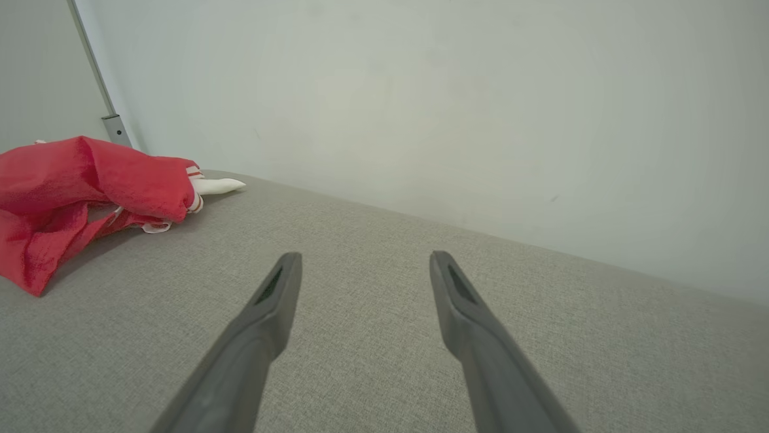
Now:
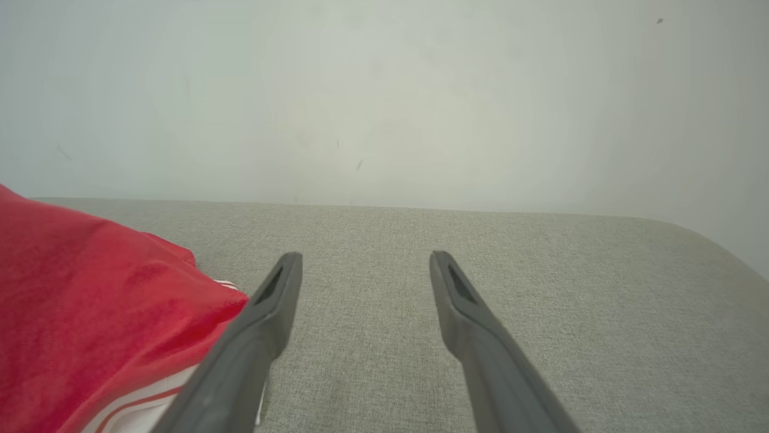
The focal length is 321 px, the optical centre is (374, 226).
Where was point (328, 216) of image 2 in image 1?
[539, 263]
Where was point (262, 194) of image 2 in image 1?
[430, 208]
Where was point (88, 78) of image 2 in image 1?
[298, 71]
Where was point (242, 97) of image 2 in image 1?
[442, 109]
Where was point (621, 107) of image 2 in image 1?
out of view
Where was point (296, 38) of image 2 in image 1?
[525, 53]
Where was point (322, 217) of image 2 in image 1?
[534, 263]
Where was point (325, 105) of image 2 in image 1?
[535, 129]
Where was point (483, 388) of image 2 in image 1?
on the gripper
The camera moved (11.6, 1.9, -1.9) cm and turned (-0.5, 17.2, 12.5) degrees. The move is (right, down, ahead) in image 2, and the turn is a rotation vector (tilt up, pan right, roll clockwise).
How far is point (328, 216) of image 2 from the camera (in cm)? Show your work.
Match in image 1: (539, 263)
Lens distortion: small
With the camera's turn undone = (539, 263) rotated by (0.5, -17.2, -12.5) degrees = (434, 234)
Disparity in x = 434 - 328 = 106 px
Pixels from centre = 434 - 374 = 60 px
Depth = (focal length · move right - pixels from centre · move ahead) / disparity = (321 · 11.6 - 60 · (-1.9)) / 106 = (3723.6 - (-114)) / 106 = 3837.6 / 106 = 36.2 cm
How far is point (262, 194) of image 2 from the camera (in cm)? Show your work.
Match in image 1: (430, 208)
Lens distortion: small
With the camera's turn undone = (430, 208) rotated by (0.5, -17.2, -12.5) degrees = (328, 204)
Disparity in x = 328 - 262 = 66 px
Pixels from centre = 328 - 374 = -46 px
Depth = (focal length · move right - pixels from centre · move ahead) / disparity = (321 · 11.6 - (-46) · (-1.9)) / 66 = (3723.6 - 87.4) / 66 = 3636.2 / 66 = 55.1 cm
